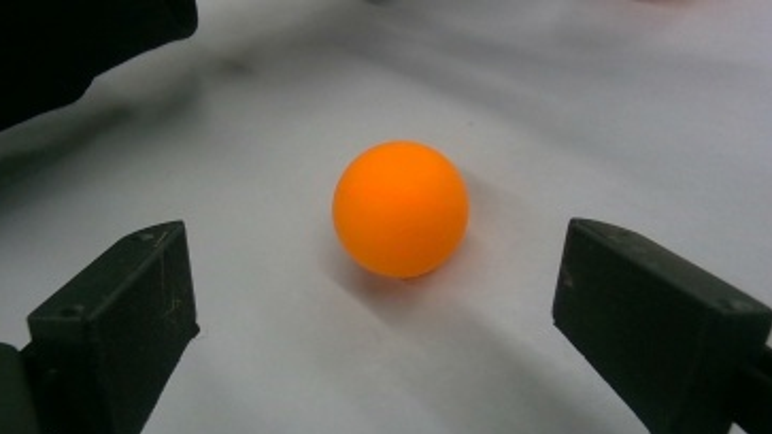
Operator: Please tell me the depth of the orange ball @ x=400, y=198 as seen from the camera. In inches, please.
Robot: 4.9 in
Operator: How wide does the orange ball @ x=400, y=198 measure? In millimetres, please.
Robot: 37 mm
